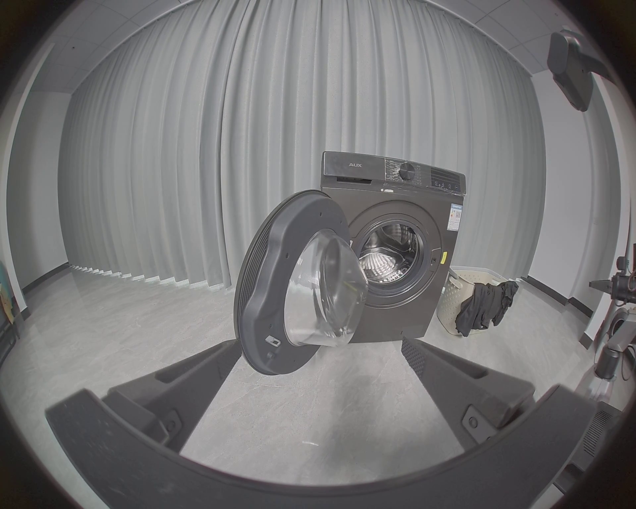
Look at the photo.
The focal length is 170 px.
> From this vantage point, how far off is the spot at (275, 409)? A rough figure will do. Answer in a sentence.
The spot at (275, 409) sits about 479 mm away.
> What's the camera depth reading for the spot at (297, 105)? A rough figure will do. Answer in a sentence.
I'd say 889 mm.
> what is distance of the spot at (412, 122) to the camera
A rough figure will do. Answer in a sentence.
Its depth is about 935 mm.
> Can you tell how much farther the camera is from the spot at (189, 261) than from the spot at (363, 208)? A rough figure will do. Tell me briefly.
Around 573 mm, I think.
